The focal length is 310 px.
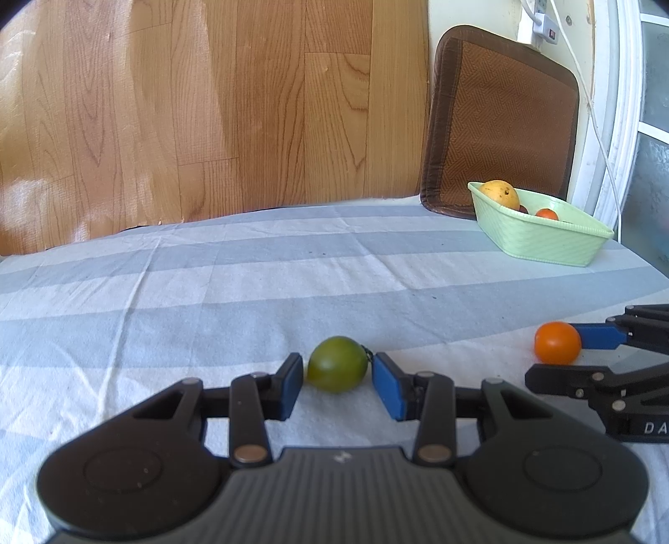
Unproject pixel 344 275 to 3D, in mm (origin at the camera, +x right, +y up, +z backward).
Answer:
(2, 10, -261)

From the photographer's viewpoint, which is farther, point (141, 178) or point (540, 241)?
point (141, 178)

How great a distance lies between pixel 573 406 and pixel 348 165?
0.404m

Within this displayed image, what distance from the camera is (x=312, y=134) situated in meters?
0.393

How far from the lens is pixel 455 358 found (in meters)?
0.183

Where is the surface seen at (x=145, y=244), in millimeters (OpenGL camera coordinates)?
(-234, 51, -315)

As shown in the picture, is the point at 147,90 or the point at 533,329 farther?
the point at 147,90

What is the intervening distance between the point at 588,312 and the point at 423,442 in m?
0.269

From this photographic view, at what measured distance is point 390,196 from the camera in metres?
0.474

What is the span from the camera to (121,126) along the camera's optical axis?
306 millimetres

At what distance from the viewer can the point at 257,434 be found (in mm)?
66

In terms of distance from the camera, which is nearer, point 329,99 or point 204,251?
point 204,251

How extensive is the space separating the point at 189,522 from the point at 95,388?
0.537 feet

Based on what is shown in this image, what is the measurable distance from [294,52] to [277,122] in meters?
0.104

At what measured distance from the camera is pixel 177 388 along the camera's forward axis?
8.7 centimetres

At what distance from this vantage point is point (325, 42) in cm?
32.0

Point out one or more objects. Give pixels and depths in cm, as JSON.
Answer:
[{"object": "green fruit", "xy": [338, 364], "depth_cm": 14.8}]

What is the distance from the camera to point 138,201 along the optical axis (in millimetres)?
362
